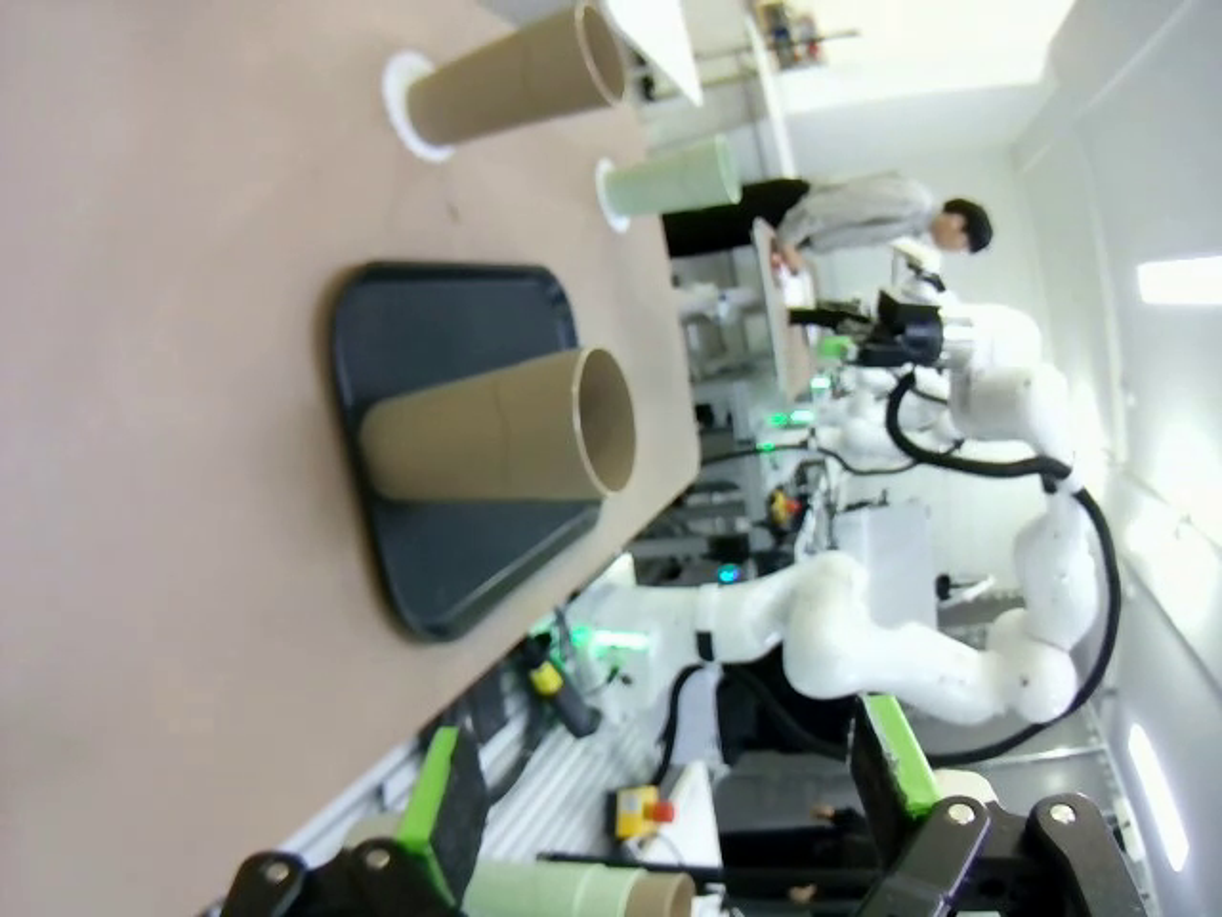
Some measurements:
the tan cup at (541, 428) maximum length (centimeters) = 16.8
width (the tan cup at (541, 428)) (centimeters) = 7.1
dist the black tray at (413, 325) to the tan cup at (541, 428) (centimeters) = 18.4
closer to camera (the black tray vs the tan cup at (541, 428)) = tan cup
